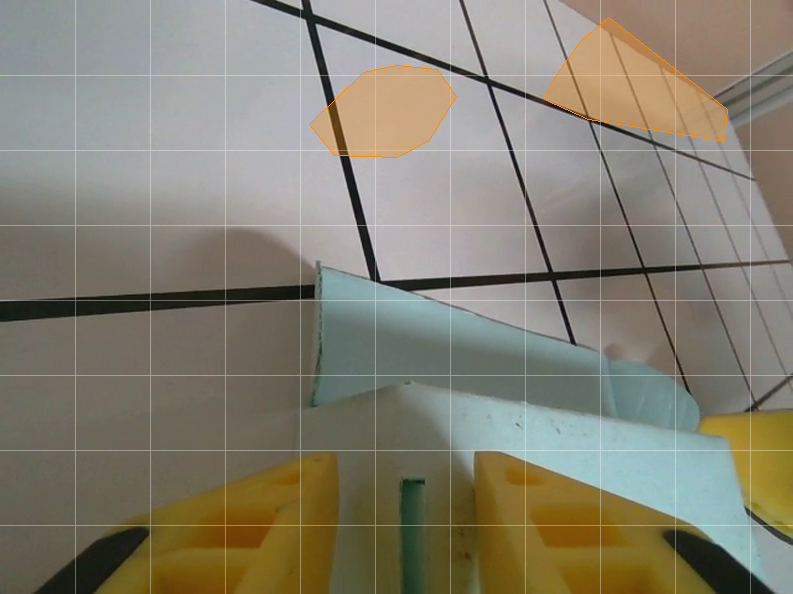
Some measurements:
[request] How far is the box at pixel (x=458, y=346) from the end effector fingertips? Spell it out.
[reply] Seventy-seven millimetres
